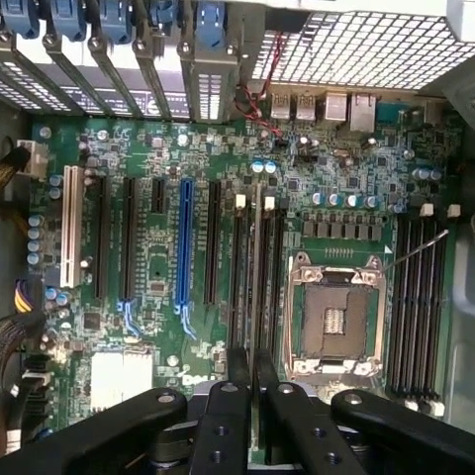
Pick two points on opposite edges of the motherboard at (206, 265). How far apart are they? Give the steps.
Actual size ≈ 32.0 cm
Opposite edges: (28, 273), (452, 255)
Apparent size = √((452 − 28)² + (273 − 255)²) = 424 px
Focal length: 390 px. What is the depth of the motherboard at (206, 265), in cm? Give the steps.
Distance = focal length × actual size / apparent size = 390 × 32.0 / 424 = 29.4 cm
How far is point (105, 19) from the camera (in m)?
0.161
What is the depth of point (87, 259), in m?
0.286
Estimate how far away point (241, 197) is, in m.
0.272
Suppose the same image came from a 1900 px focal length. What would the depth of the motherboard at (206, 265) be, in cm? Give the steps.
Distance = focal length × actual size / apparent size = 1900 × 32.0 / 424 = 143.4 cm
